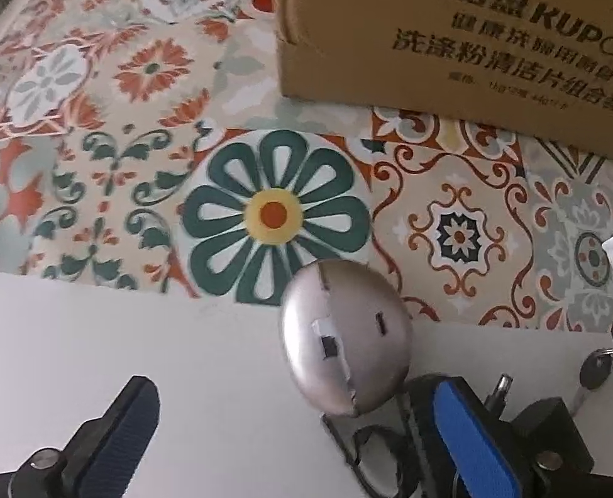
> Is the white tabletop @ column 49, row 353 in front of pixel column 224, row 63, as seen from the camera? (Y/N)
Y.
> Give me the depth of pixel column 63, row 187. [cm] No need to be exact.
19 cm.
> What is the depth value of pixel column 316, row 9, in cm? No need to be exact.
14 cm.
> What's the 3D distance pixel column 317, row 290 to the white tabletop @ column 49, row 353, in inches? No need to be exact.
5 in.
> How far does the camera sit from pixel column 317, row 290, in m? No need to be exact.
0.14 m.
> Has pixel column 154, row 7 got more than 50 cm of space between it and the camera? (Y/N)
N.
